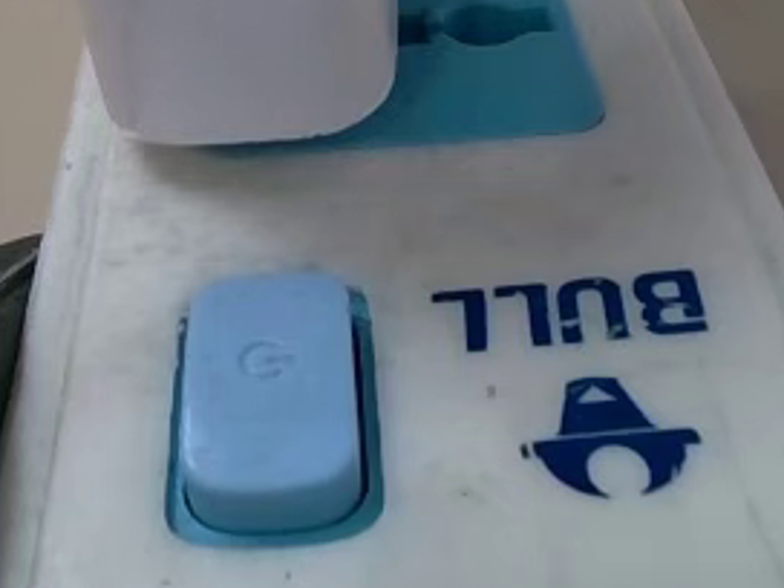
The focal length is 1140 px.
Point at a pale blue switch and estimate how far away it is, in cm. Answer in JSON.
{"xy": [266, 436], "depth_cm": 6.6}
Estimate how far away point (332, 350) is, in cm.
7.1
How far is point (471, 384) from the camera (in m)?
0.072
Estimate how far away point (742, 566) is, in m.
0.063
